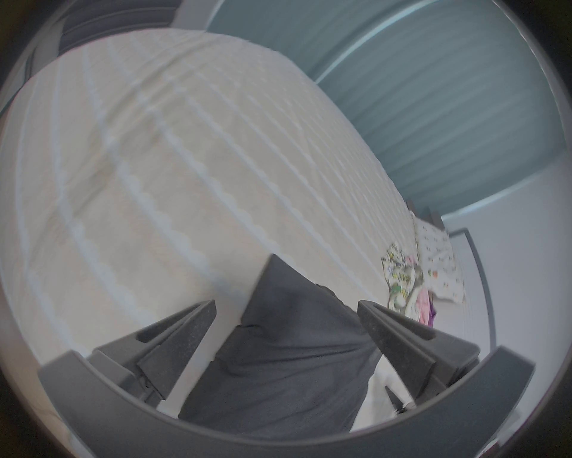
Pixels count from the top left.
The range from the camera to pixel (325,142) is 44 cm.
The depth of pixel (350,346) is 21 cm.
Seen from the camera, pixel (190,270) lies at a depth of 14 cm.
